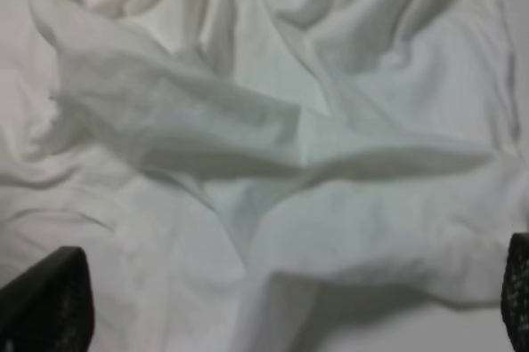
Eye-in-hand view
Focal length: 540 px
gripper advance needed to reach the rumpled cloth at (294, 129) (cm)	24.4
